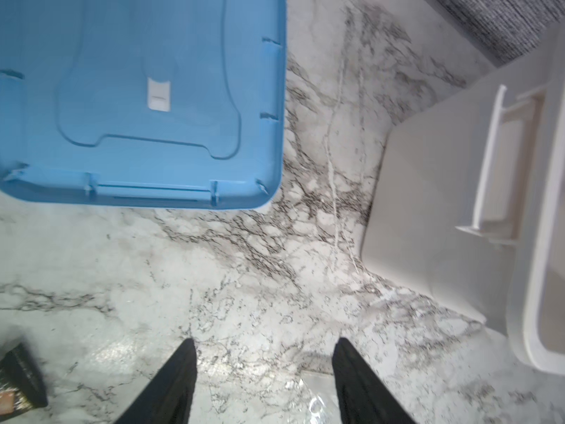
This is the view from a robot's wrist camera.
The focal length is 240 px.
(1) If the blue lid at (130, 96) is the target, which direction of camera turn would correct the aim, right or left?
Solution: left
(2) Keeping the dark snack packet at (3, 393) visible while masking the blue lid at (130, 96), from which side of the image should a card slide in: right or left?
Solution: right
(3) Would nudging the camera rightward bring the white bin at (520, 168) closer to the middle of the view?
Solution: yes
